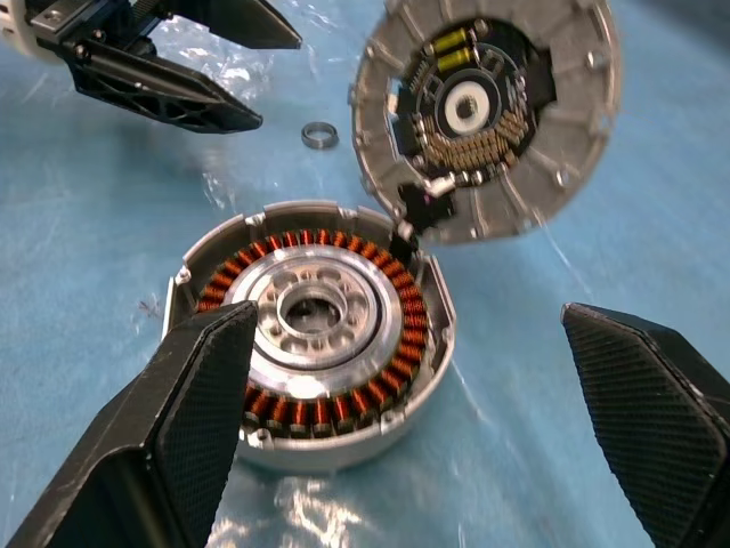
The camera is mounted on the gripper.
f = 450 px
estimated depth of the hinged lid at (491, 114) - 145 mm
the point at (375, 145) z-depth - 170 mm
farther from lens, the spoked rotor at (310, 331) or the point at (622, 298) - the point at (622, 298)
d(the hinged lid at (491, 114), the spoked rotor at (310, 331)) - 92 mm
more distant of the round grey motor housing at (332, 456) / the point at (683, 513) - the round grey motor housing at (332, 456)
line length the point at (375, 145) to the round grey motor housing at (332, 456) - 110 mm
